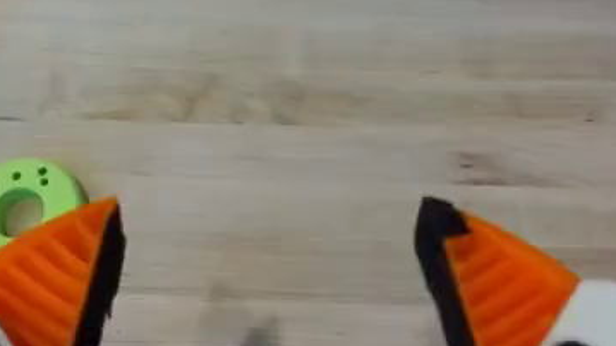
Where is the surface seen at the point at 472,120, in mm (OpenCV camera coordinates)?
(125, -40, 494)

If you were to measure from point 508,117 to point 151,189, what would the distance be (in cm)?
27.8

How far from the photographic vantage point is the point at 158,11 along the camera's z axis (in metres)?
0.527

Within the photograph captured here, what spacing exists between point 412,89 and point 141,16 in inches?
9.18

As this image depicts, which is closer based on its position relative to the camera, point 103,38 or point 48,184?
point 48,184

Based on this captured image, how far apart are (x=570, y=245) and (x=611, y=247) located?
0.028 metres

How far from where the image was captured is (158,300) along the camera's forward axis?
0.431 meters

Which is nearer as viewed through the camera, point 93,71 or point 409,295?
point 409,295

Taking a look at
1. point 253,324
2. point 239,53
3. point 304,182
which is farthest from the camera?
point 239,53

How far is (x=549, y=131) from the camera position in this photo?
49.3cm

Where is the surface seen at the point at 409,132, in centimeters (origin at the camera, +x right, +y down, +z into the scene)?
(7.7, -3.1, 48.8)

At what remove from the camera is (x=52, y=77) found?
49.8 cm

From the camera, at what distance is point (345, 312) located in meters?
0.433

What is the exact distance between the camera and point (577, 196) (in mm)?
473

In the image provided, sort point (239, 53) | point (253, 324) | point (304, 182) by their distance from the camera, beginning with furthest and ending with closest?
1. point (239, 53)
2. point (304, 182)
3. point (253, 324)

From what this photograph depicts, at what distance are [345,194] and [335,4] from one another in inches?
6.76

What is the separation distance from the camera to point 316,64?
0.510 meters

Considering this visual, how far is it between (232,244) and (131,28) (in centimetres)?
20.9

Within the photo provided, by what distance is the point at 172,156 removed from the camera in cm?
47.4

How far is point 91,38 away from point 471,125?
0.314m

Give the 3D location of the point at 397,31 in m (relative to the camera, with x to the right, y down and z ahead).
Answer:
(0.072, -0.116, 0.525)

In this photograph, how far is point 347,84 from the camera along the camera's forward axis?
0.504m

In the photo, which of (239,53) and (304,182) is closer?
(304,182)
